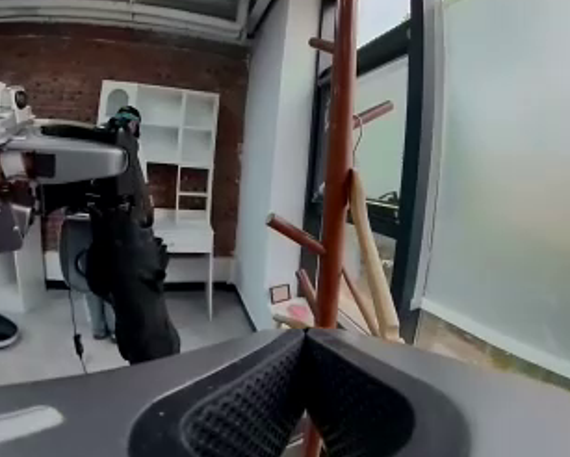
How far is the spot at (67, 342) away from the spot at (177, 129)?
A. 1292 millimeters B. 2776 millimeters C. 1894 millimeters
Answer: C.
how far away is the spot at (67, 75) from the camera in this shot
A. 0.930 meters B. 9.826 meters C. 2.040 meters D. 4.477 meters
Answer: C.
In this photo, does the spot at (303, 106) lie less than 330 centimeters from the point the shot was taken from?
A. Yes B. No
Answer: A.
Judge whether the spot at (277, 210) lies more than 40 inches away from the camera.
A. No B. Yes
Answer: B.
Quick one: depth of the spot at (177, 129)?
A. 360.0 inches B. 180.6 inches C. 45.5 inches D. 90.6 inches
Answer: D.
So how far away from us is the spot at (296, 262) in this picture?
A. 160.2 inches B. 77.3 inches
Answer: B.
